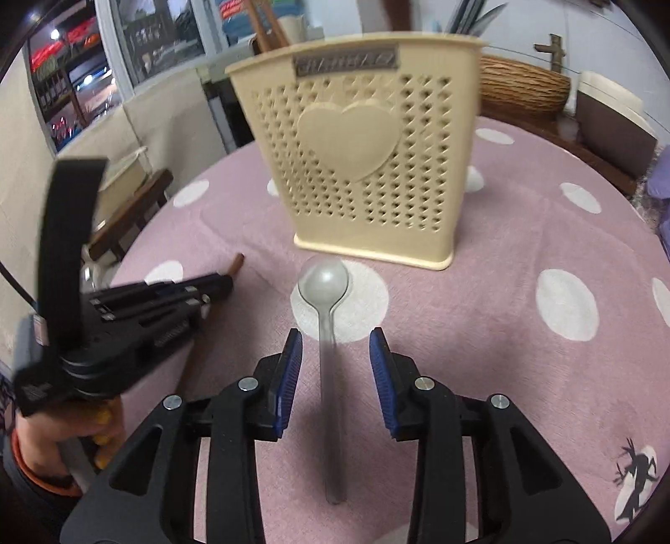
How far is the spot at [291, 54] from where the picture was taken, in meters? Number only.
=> 0.094
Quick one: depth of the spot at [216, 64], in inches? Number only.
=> 22.9
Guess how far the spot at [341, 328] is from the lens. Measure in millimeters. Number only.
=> 165
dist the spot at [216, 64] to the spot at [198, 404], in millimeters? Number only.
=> 963
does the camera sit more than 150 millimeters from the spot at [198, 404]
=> No
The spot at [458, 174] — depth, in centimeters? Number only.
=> 12.2
